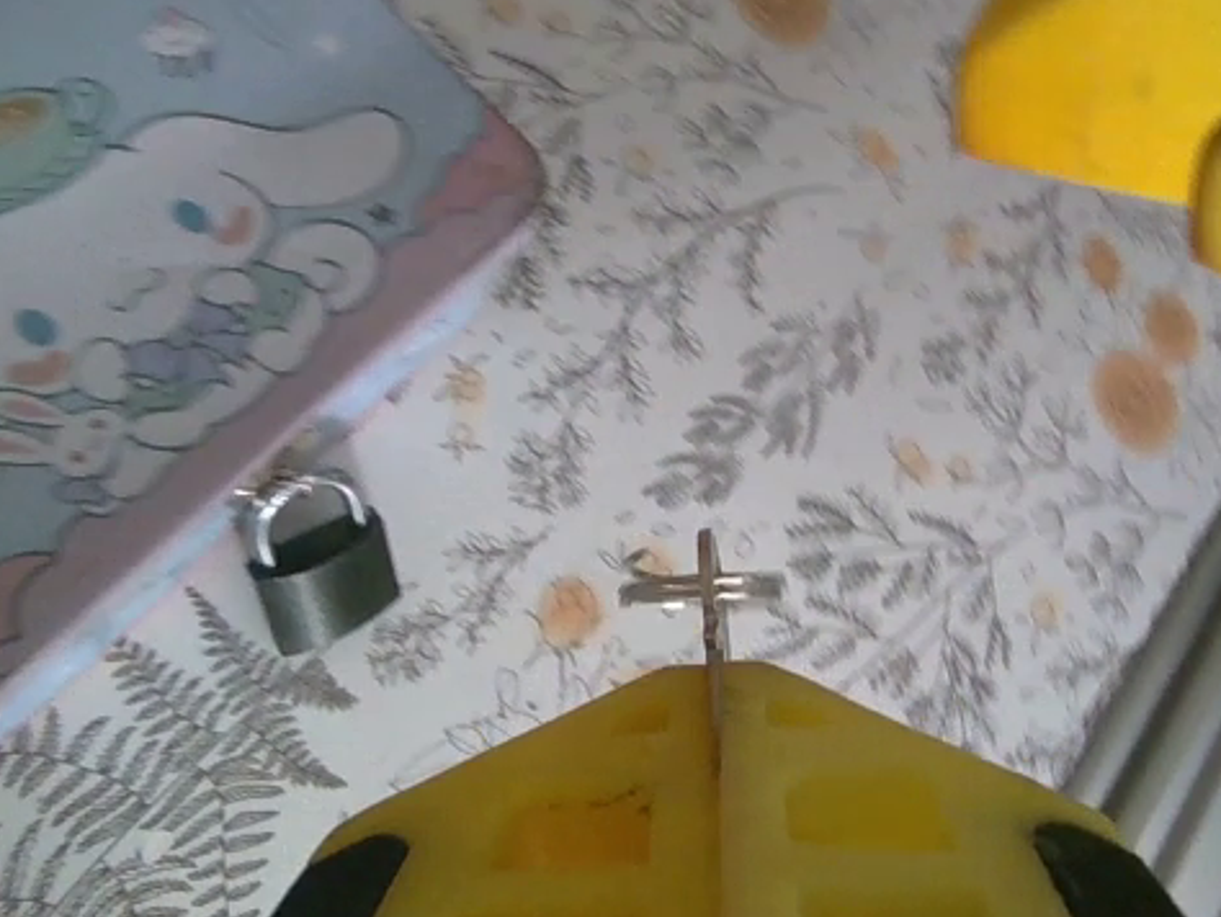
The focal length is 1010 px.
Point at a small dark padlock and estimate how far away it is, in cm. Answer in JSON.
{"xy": [323, 580], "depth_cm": 23.1}
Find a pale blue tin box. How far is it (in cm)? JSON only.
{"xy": [186, 197], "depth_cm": 20.0}
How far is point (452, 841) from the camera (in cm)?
6.4
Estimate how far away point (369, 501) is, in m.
0.267
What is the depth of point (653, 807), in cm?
6.9
